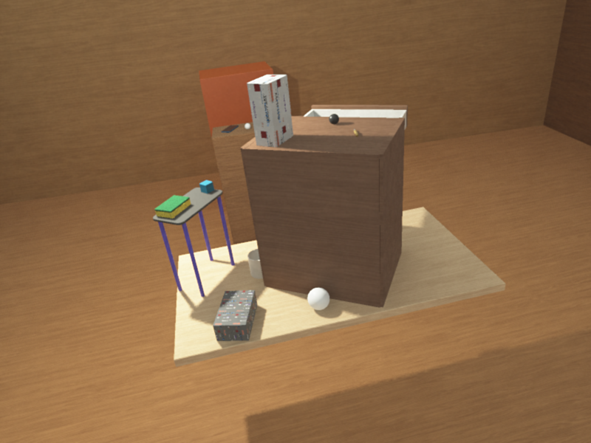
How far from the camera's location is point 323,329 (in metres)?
1.254

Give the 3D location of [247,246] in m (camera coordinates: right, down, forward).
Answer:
(-0.185, 0.099, 1.661)

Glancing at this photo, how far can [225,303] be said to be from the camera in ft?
4.215

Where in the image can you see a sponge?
(173, 207)

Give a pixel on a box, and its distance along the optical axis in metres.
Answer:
(236, 316), 1.228 metres

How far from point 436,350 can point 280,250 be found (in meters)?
1.384

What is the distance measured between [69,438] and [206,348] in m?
1.358

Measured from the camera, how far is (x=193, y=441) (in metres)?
1.966

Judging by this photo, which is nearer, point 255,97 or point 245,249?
point 255,97

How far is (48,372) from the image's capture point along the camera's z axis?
2.429m

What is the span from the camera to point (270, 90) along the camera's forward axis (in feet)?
3.602

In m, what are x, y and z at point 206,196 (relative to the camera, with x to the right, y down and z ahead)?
(-0.293, -0.081, 1.404)

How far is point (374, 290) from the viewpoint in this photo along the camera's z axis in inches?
49.64

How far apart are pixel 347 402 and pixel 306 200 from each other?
1.292 metres

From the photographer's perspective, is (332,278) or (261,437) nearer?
(332,278)

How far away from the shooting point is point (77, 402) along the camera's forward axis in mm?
2223

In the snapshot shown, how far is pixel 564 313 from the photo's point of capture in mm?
2418

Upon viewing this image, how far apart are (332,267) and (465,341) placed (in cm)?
141.1

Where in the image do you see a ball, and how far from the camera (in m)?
(318,298), 1.267 m

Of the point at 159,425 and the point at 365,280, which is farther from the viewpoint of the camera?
the point at 159,425
